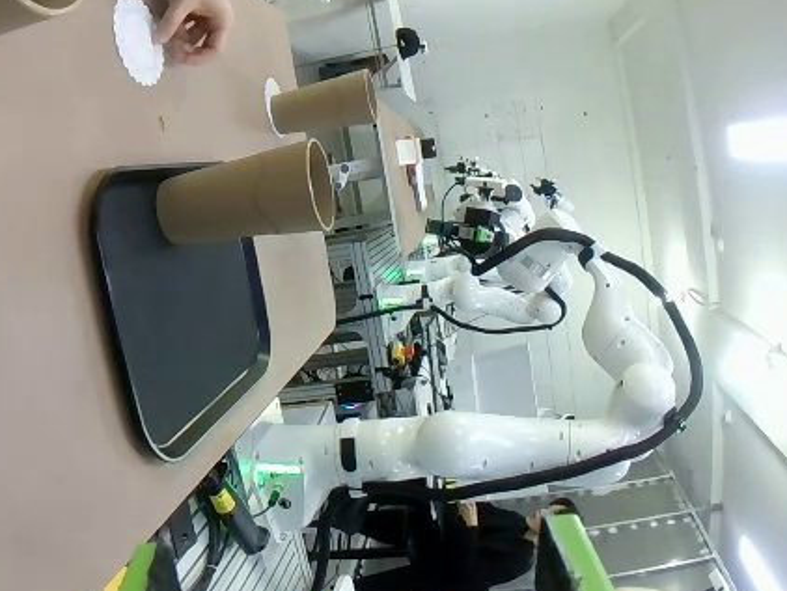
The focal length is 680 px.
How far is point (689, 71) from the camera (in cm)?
377.4
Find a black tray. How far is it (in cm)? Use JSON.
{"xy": [185, 308], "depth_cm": 66.1}
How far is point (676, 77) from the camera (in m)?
4.014
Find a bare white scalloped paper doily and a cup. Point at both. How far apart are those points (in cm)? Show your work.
Bare white scalloped paper doily: pixel (144, 58), depth ~ 62.6 cm
Cup: pixel (273, 192), depth ~ 58.0 cm
Difference across the image ~ 20.5 cm
Depth difference = 62.6 - 58.0 = 4.6 cm
Straight-line distance = sqrt(difference across the image**2 + depth difference**2) = sqrt(20.5**2 + 4.6**2) = 21.0 cm
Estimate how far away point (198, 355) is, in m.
0.678
